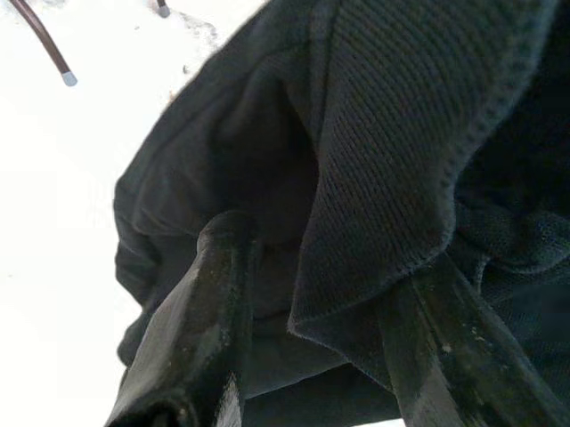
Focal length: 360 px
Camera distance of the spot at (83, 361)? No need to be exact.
Roughly 55 cm
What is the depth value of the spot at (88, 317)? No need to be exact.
Roughly 58 cm
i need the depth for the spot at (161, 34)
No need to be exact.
Roughly 90 cm
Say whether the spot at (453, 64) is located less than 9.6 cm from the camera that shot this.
Yes
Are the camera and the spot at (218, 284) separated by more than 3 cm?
Yes
